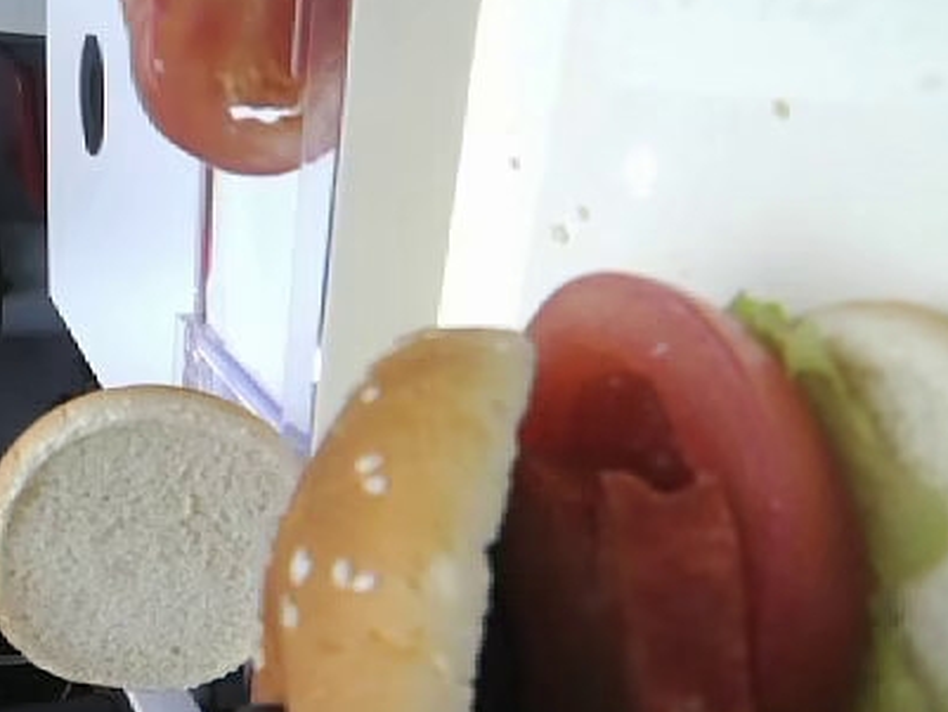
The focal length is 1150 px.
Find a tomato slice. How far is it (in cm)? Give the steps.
Pixel: (237, 27)
Edges: (131, 60), (341, 60)
Apparent size = 341 - 131 = 210 px
True size ~ 4.6 cm
Depth = focal length * true size / apparent size = 1150 * 4.6 / 210 = 25.2 cm
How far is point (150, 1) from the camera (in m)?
0.243
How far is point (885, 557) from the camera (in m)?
0.125
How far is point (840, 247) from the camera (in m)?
0.149
